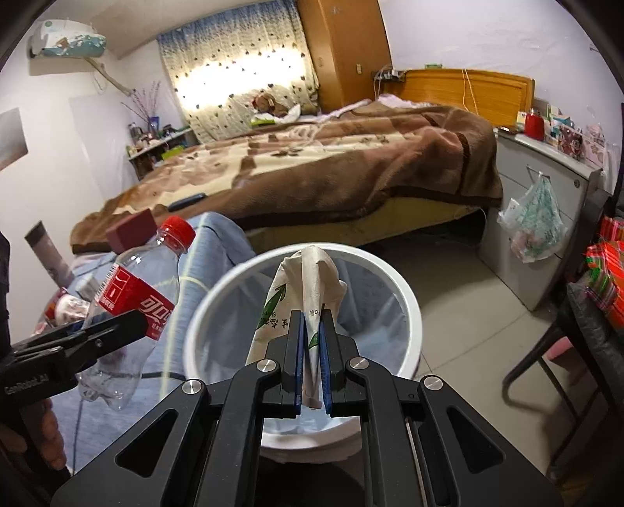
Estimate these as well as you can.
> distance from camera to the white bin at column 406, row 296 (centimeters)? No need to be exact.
~21 cm
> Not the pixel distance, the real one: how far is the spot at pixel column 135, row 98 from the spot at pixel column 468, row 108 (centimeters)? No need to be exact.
~306 cm
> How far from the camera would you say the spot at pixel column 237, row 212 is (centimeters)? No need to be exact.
~62 cm
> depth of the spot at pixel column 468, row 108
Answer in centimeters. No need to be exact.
~88 cm
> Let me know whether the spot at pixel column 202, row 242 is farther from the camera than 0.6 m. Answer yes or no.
no
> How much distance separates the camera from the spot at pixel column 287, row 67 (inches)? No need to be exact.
~78 in
